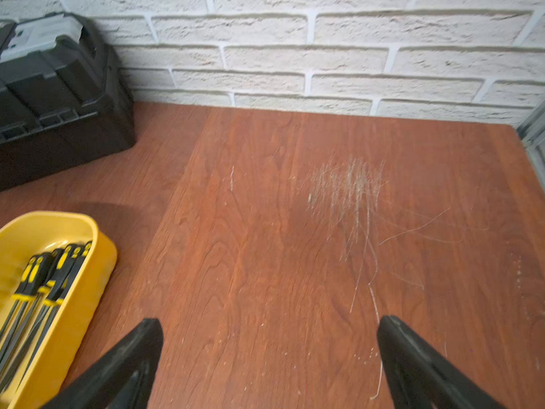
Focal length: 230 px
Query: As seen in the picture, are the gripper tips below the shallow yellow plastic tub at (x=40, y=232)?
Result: Yes
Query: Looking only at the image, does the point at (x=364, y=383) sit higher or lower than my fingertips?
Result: Lower
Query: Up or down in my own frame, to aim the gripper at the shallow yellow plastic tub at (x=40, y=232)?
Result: Down
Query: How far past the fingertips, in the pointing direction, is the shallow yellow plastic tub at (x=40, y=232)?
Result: 232 mm
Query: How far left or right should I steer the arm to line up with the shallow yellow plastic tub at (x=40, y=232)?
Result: Left: 360 mm
